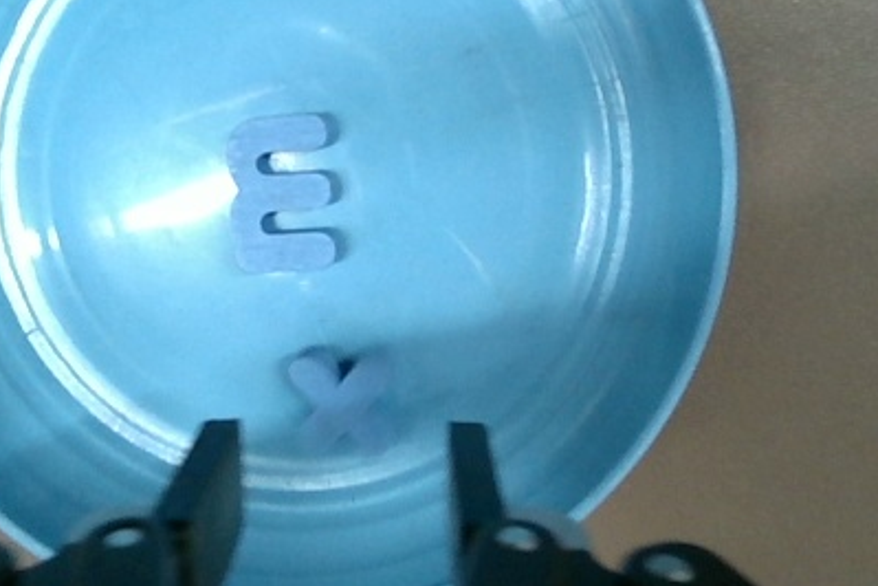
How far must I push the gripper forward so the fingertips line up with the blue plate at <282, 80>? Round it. approx. 5 centimetres
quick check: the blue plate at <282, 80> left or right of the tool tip left
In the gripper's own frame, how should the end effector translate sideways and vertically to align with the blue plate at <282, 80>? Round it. left by 2 centimetres / up by 8 centimetres
